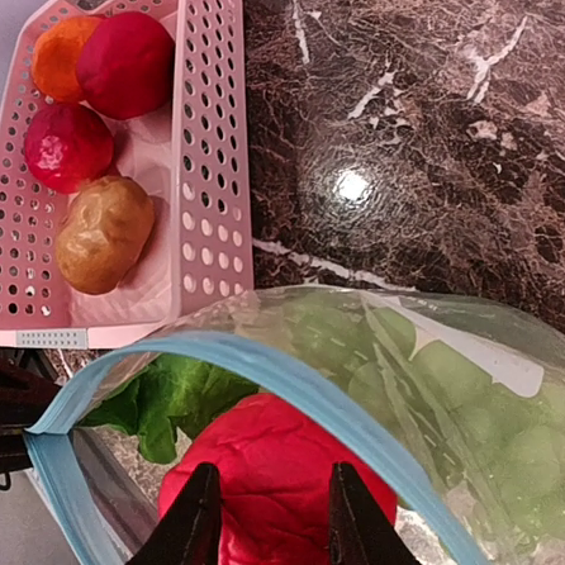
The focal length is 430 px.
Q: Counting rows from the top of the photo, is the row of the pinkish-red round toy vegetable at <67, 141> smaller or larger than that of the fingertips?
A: The row number is smaller for the pinkish-red round toy vegetable at <67, 141>.
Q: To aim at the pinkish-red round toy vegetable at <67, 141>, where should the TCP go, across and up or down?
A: Go 15.2 cm to the left and 4.4 cm up.
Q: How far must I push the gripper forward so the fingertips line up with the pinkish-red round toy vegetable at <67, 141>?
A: 23.2 cm forward.
